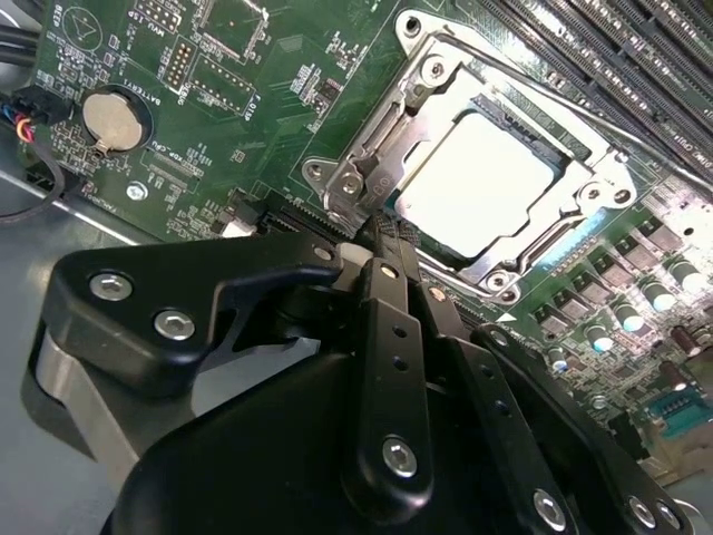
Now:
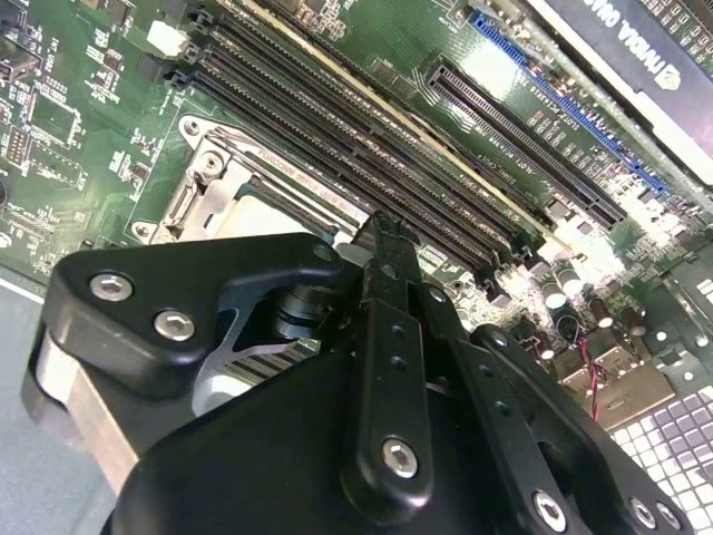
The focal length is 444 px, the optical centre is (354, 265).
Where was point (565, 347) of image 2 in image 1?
out of view
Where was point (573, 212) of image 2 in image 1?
out of view
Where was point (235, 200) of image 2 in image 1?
[453, 122]
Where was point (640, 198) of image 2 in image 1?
out of view
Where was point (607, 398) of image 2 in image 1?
out of view
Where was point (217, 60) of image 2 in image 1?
out of view
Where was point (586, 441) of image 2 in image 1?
on the gripper
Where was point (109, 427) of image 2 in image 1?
on the gripper
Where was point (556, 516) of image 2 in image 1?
on the gripper
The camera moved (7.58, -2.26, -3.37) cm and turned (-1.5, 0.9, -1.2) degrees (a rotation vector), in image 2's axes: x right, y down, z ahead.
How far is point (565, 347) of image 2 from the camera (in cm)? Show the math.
Same point in image 1: out of view, so can't triangulate
Estimated depth ≈ 21.1 cm
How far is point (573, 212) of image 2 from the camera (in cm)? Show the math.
Same point in image 1: out of view, so can't triangulate
Estimated depth ≈ 17.0 cm
